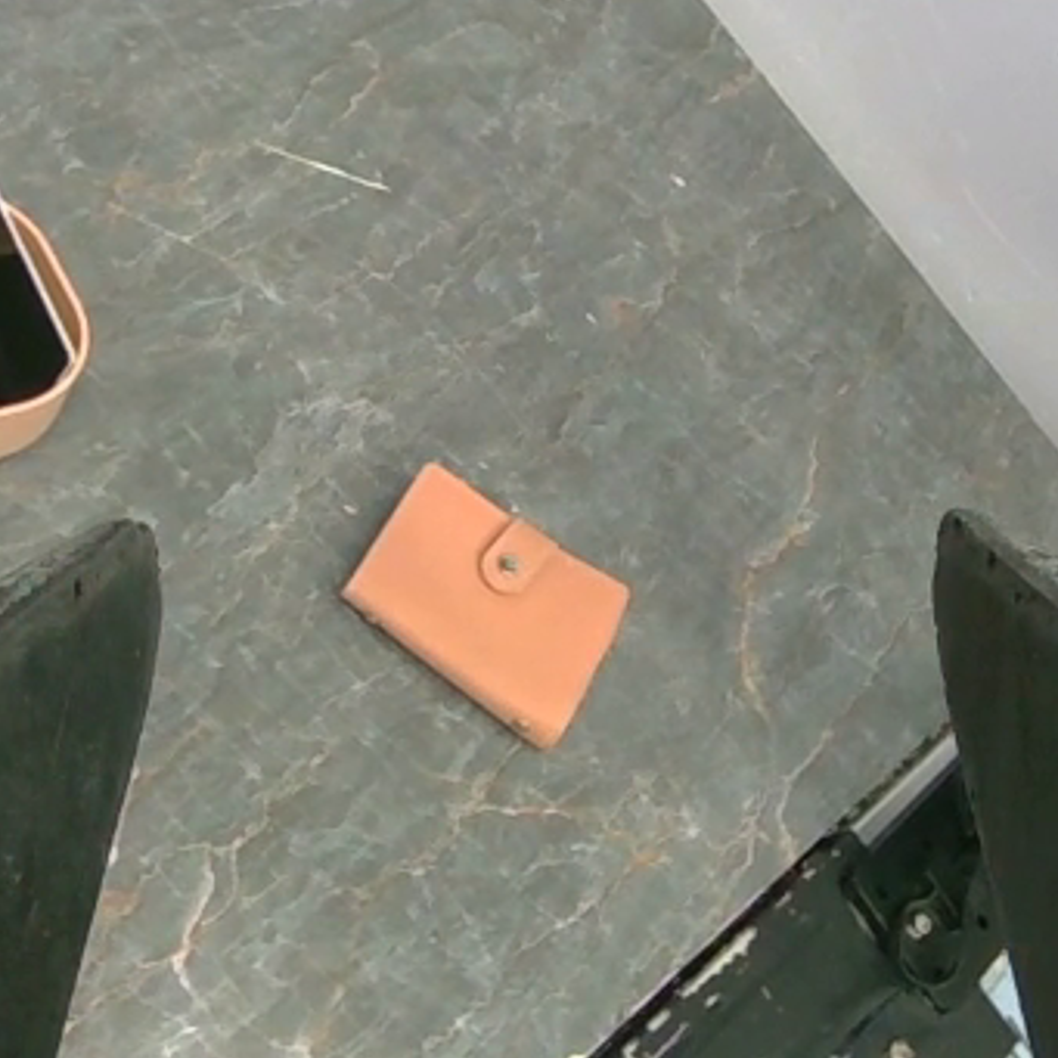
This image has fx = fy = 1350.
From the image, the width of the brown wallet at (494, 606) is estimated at 4.1in.
